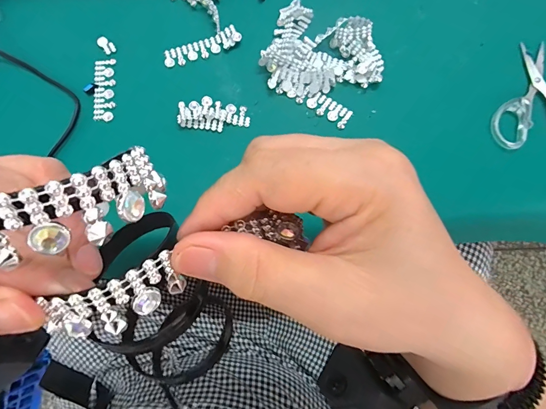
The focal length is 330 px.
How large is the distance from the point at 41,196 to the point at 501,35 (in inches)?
16.54

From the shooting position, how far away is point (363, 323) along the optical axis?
0.11 m

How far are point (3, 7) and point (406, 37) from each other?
0.42 meters

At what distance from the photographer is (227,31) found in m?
0.33

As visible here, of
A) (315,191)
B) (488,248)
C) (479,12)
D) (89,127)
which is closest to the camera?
(315,191)

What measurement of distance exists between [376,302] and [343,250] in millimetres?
18

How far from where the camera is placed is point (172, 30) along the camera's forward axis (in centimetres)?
33.3

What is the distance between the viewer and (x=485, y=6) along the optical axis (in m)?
0.35

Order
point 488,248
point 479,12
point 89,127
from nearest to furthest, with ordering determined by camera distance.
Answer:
point 89,127 < point 479,12 < point 488,248

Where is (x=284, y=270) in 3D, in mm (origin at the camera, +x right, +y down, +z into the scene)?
(4, 22, 108)

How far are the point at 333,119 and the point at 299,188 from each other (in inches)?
9.30

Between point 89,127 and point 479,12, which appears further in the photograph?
point 479,12

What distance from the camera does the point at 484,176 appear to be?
12.61 inches

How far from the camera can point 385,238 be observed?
0.10m

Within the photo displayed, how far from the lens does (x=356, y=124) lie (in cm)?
31.9

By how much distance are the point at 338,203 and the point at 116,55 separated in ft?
1.06

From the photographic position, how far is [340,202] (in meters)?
0.10

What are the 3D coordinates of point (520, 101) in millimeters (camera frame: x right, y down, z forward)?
(233, -97, 322)

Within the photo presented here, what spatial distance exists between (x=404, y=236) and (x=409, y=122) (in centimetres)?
25.9

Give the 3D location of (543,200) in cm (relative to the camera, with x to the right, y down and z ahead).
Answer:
(24.7, -0.3, 31.3)

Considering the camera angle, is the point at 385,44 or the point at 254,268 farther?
the point at 385,44

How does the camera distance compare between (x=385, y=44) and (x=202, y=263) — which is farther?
(x=385, y=44)

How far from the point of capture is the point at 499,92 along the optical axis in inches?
12.80
